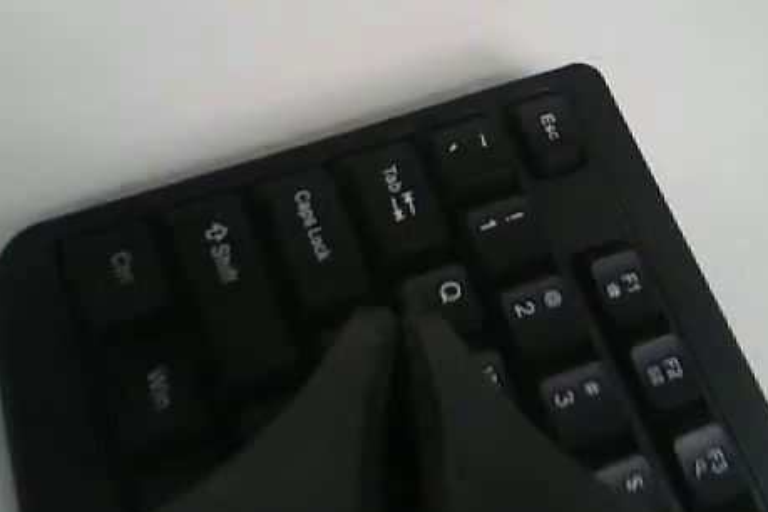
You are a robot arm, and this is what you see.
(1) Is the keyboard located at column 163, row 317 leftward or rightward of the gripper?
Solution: Measured against the claw, the keyboard located at column 163, row 317 lies left.
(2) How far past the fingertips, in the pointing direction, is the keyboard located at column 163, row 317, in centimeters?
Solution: Ignoring sideways offset, the keyboard located at column 163, row 317 is ahead of the fingertips along the gripper's axis by 4.0cm.
